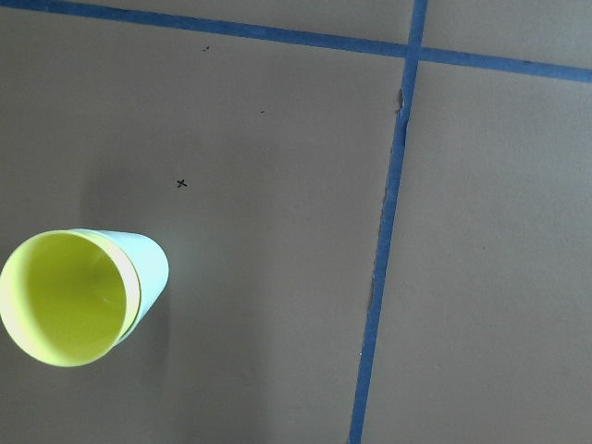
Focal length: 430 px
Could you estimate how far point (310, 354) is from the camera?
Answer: 0.344m.
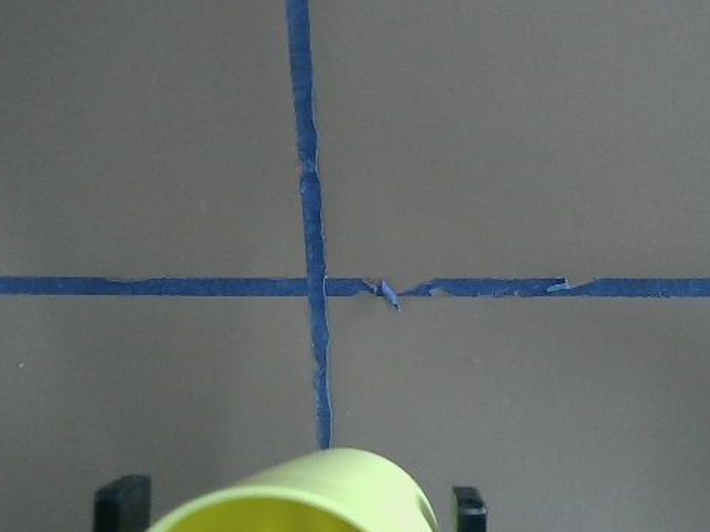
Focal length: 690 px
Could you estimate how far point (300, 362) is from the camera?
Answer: 0.365m.
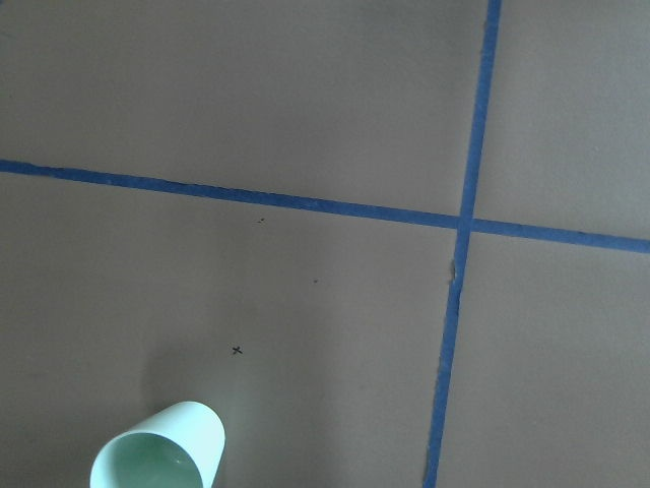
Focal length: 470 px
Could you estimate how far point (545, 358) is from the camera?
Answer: 0.361m.
